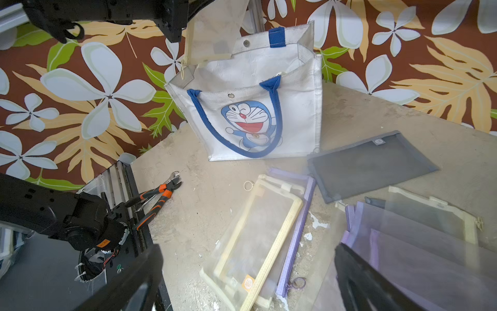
how far r the fingers from the canvas bag seen at [295, 88]
(in inches) Round it. Leave out the unit.
11

Is the target, the lilac pouches seen at [416, 251], left or right of where the fingers are?
right

Would you say the grey pouch seen at [370, 164] is less than 9 inches from the gripper's fingertips?
no

how much further forward from the fingertips to the lilac pouches seen at [416, 251]
(in inches) Round it. Leave out the unit.
4

